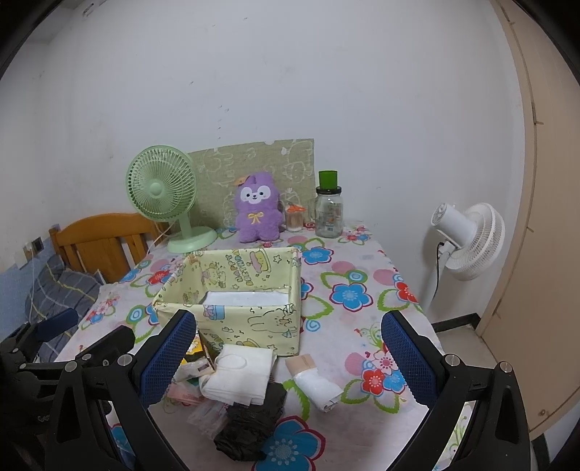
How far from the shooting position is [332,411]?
0.204 m

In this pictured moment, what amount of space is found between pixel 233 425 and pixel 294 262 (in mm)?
236

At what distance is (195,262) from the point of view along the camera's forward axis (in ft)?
1.242

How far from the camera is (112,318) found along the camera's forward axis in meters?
0.352

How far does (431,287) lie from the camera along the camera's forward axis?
0.732 m

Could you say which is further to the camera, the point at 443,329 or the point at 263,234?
the point at 443,329

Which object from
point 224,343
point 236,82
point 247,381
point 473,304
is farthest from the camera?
point 473,304

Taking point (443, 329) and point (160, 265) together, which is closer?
point (160, 265)

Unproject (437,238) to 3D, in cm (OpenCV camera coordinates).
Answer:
(60.9, -4.0, 76.6)

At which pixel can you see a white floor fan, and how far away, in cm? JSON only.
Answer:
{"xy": [468, 241], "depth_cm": 55.3}

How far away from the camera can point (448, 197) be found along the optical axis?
2.265 feet

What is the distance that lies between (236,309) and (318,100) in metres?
0.644

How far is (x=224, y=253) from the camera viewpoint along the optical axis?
0.378 meters

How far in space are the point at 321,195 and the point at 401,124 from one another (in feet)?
1.297

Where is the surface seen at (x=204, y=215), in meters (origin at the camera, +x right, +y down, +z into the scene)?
(-0.299, -0.118, 0.756)

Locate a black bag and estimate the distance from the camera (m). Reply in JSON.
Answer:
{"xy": [247, 428], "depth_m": 0.167}

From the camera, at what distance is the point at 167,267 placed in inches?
21.26

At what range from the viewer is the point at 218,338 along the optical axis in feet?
0.885

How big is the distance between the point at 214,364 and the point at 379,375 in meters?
0.205

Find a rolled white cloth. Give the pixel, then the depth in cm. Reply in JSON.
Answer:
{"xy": [315, 384], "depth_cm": 22.5}

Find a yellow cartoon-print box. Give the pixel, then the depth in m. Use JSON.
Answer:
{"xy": [250, 322], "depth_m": 0.249}
